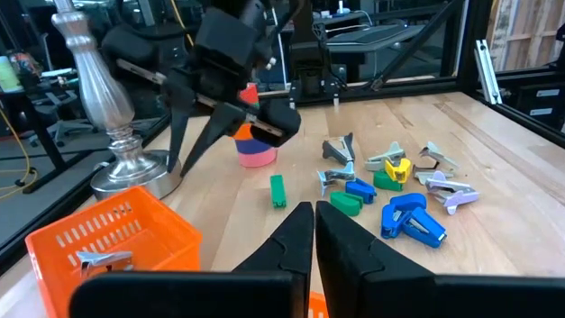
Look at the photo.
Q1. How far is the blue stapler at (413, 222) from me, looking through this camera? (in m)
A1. 0.291 m

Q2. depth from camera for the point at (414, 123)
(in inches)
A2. 21.4 in

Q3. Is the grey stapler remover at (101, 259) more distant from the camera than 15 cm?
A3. Yep

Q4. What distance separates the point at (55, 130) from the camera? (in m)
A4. 3.460 m

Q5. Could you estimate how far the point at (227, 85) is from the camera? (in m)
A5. 0.262 m

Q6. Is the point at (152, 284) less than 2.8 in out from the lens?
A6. Yep

